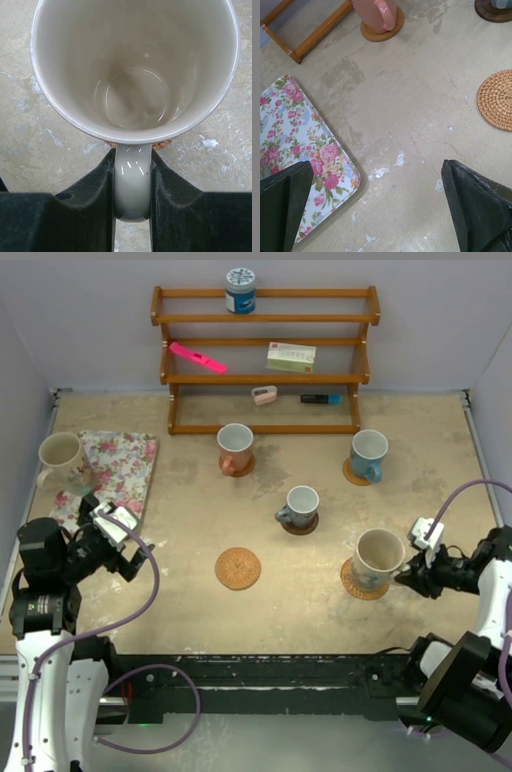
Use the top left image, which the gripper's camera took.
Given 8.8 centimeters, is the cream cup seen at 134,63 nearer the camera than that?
nope

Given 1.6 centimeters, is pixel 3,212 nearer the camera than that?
nope

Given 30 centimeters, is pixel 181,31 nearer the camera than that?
yep

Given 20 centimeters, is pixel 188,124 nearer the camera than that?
yep

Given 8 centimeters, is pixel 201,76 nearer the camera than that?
nope

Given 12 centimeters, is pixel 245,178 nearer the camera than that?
nope

